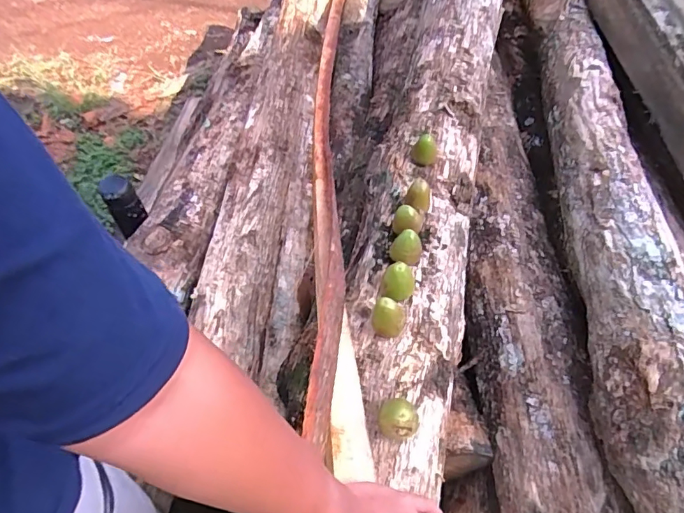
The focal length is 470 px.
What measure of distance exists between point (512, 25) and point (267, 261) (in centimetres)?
109.5

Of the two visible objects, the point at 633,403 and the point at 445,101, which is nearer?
the point at 633,403

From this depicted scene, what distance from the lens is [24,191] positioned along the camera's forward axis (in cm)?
23.4

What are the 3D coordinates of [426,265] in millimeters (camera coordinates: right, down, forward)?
(126, 13, 685)

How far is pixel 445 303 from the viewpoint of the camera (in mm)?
666

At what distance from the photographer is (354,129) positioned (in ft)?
3.963

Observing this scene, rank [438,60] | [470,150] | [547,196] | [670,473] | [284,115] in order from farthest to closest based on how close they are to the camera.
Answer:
[284,115]
[547,196]
[438,60]
[470,150]
[670,473]

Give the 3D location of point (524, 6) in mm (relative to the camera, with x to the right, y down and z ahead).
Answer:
(550, -751, 1375)

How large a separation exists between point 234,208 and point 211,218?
0.097 meters

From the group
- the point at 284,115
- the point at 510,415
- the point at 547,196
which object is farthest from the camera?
the point at 284,115

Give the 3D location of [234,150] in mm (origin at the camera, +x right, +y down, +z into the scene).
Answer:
(-243, -245, 1127)

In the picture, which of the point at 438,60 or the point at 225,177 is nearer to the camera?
the point at 438,60

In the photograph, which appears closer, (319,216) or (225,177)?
(319,216)

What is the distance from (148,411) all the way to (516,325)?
59.8 centimetres

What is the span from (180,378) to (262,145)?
2.826 ft

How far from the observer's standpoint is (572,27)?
1.046 meters

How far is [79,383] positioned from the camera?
253 millimetres

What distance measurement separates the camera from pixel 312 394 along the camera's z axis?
1.747 feet

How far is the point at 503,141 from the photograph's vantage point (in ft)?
3.351

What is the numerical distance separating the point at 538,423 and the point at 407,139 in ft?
1.675

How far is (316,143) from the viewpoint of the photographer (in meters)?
0.878

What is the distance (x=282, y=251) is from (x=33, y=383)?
731mm

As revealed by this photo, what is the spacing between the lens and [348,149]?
1.170 metres
